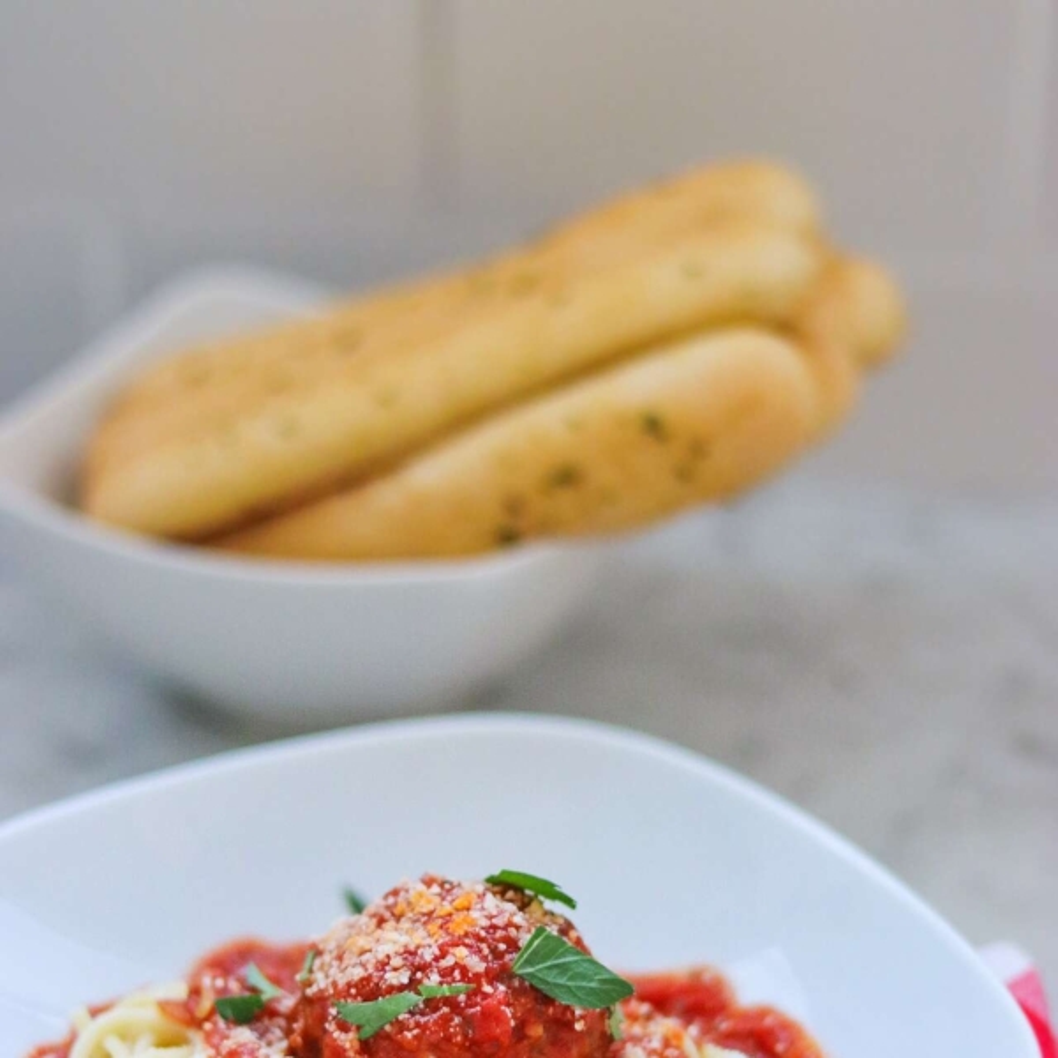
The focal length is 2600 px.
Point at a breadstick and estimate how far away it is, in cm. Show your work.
Position in the image: (427, 379)
Endpoints: (83, 501), (813, 242)
Apparent span = sqrt((813 - 83)^2 + (501 - 242)^2) = 775 px
Real span: about 16.3 cm
Distance = focal length * real span / apparent span = 2600 * 16.3 / 775 = 54.7 cm
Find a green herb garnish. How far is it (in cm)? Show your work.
Position in the image: (394, 1007)
Endpoints: (342, 1020), (471, 984)
Apparent span = sqrt((471 - 342)^2 + (1020 - 984)^2) = 134 px
Real span: about 2.1 cm
Distance = focal length * real span / apparent span = 2600 * 2.1 / 134 = 40.7 cm
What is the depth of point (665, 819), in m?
0.469
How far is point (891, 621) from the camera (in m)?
0.633
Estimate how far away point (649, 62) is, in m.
0.670
